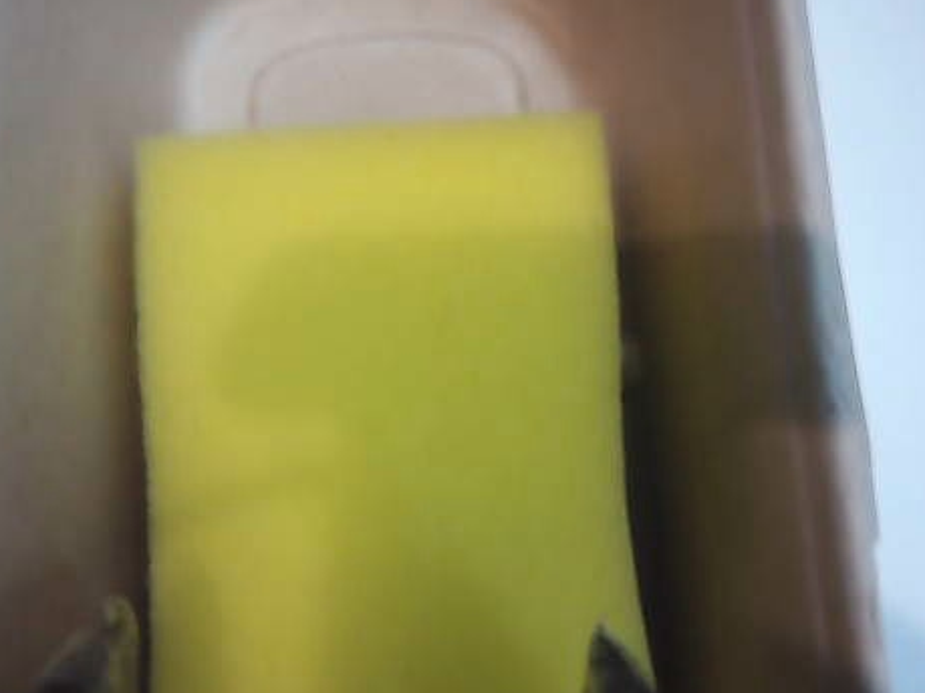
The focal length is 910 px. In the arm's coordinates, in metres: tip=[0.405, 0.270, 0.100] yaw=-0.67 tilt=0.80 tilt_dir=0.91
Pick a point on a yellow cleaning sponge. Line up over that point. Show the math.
Yellow cleaning sponge: at (381, 411)
Spot straight below the gripper: (373, 624)
Offset right in the image ≈ 0.000 m
Offset up in the image ≈ 0.026 m
Image right, in the arm's axes = (cos(yaw), sin(yaw)) = (cos(-0.67), sin(-0.67)) = (0.784, -0.621)
Image up, in the arm's axes = (-sin(yaw), cos(yaw)) = (0.621, 0.784)
Move = offset right * image right + offset up * image up = 0.000 * (0.784, -0.621) + 0.026 * (0.621, 0.784) = (0.016, 0.020) m
Target = tip + move = (0.405, 0.270) + (0.016, 0.020) = (0.421, 0.290) m
Length of the move = sqrt(0.016^2 + 0.020^2) = 0.026 m
Lined up to begin with (within 0.02 m)? 0.026 >= 0.02, so no
